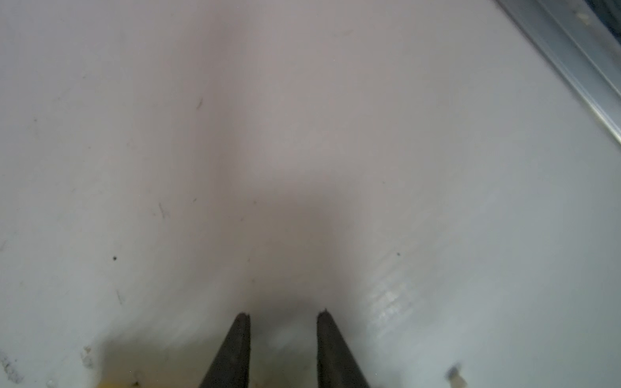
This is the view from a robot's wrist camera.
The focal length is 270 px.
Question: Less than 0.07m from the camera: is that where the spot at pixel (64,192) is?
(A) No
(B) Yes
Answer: A

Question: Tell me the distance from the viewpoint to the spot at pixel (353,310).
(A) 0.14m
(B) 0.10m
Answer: B

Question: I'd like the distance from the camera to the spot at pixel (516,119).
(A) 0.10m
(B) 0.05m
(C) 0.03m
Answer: A

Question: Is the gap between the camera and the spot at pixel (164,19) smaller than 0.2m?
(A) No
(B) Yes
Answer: B

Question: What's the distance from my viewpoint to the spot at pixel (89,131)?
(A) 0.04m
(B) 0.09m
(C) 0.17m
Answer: B

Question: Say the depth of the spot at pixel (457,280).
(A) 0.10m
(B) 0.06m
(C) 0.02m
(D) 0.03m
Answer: A

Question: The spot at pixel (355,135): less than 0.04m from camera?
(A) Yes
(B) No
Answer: B

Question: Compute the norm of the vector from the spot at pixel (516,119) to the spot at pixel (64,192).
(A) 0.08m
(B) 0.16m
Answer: B

